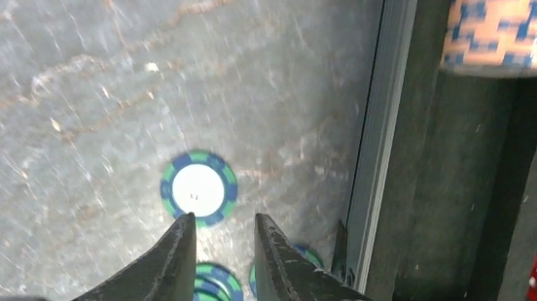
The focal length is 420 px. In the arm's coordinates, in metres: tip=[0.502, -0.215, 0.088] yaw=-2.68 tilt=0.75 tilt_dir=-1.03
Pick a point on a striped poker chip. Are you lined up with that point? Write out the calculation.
Striped poker chip: pixel (198, 183)
Going straight down, the gripper lands at: (235, 189)
Gap right in the picture: about -0.019 m
Gap up in the picture: about 0.003 m
Picture right, in the arm's axes = (cos(yaw), sin(yaw)) = (cos(-2.68), sin(-2.68)) = (-0.895, -0.445)
Picture up, in the arm's axes = (-sin(yaw), cos(yaw)) = (0.445, -0.895)
Move = gap right * picture right + gap up * picture up = -0.019 * (-0.895, -0.445) + 0.003 * (0.445, -0.895) = (0.018, 0.006) m
Goal = tip + move = (0.502, -0.215) + (0.018, 0.006) = (0.520, -0.209) m
Length of the move = sqrt(0.018^2 + 0.006^2) = 0.019 m
Lined up (within 0.02 m)? 0.019 < 0.02, so yes
